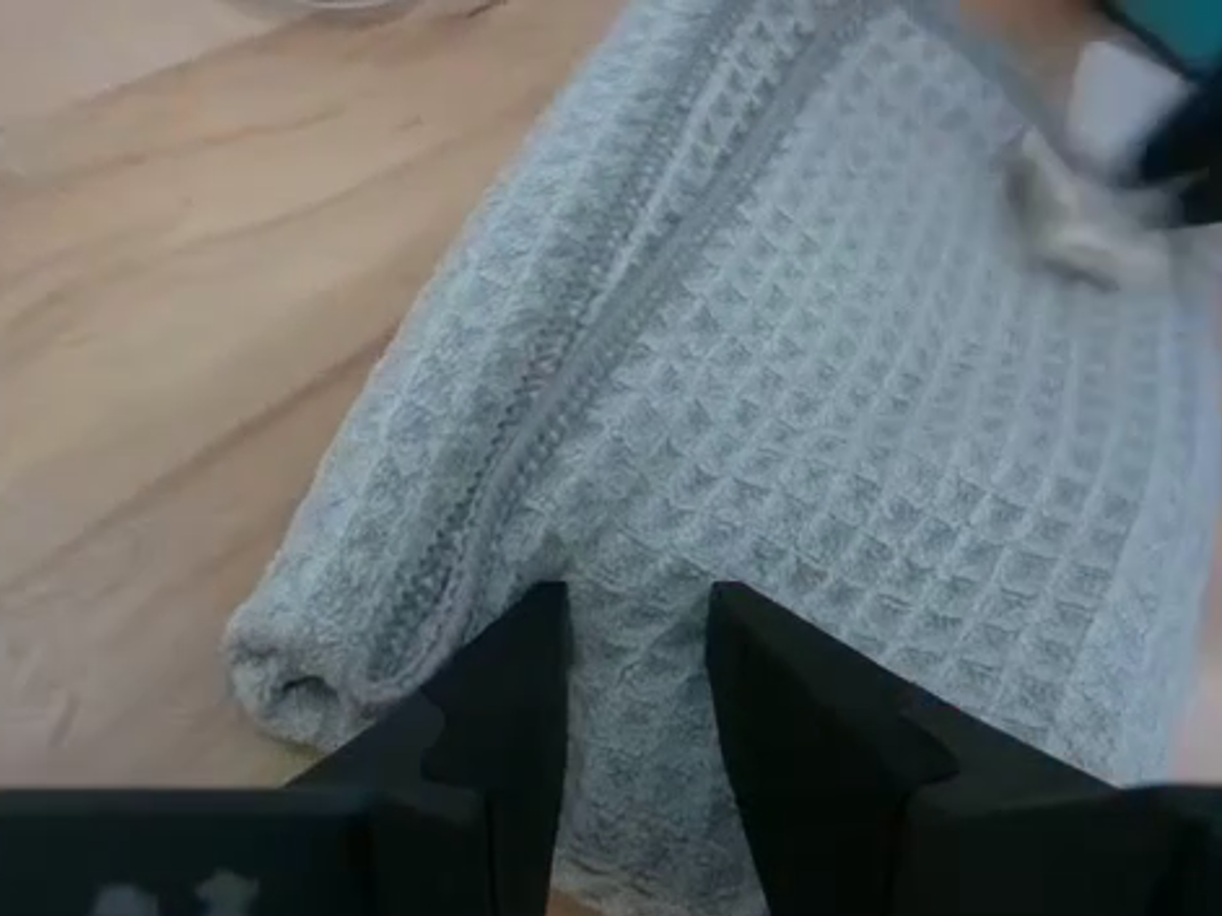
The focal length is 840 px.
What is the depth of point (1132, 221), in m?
0.155
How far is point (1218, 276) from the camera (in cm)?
15.9
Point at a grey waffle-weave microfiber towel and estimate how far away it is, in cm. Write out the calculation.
Pixel: (743, 374)
Endpoints: (438, 275), (1182, 700)
Apparent size = sqrt((1182 - 438)^2 + (700 - 275)^2) = 857 px
Actual size: about 12.3 cm
Depth = focal length * actual size / apparent size = 840 * 12.3 / 857 = 12.1 cm
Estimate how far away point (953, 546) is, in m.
0.120
